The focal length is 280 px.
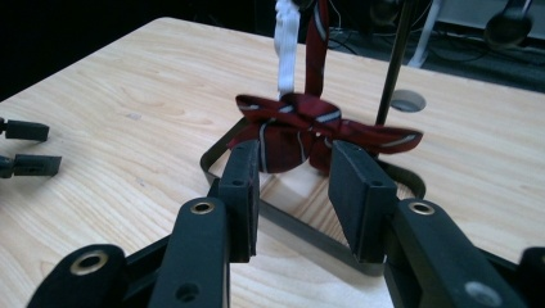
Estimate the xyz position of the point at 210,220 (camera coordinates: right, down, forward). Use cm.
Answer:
(-1.5, 1.6, 6.6)

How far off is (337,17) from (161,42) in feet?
5.12

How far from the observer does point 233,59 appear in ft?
1.55

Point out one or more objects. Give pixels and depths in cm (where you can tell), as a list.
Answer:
- red strap (315,39): 16.8 cm
- bow tie (309,128)
- white strap (287,44): 17.8 cm

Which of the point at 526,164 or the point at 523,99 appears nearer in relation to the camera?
the point at 526,164

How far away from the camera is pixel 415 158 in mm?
300

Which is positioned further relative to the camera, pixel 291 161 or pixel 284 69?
pixel 291 161

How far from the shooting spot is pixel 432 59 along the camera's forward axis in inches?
60.57

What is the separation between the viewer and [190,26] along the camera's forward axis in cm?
57.8

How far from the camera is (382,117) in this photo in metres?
0.23

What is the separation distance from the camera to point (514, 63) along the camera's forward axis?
57.11 inches

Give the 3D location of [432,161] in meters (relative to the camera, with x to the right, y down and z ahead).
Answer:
(0.170, 0.008, 0.295)

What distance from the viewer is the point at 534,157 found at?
0.946 ft

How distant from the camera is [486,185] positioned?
0.888 ft

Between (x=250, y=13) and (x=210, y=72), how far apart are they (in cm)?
115.1

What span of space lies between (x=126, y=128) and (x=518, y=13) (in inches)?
15.49

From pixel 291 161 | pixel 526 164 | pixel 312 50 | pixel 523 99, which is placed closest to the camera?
pixel 312 50

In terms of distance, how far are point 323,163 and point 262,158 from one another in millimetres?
54
